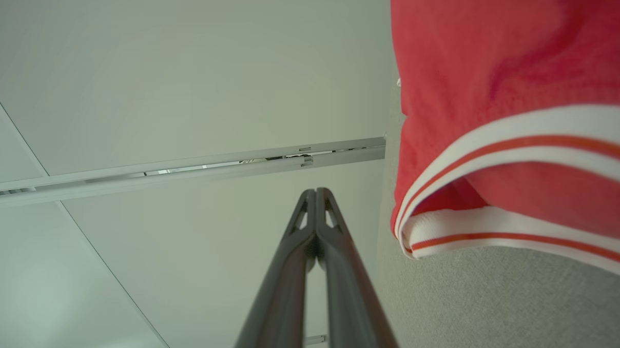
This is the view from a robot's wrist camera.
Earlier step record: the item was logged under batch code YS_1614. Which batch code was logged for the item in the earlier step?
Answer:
YS_1614
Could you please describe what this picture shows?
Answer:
A dark two-fingered gripper is positioned near a red fabric item with white and orange striped trim on a grey surface, beside pale panels with a metallic rail.
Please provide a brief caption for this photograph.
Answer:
Gripper beside fabric and pale panels
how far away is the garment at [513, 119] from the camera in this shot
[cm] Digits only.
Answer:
8.8
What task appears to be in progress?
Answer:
Possibly handling or picking up fabric
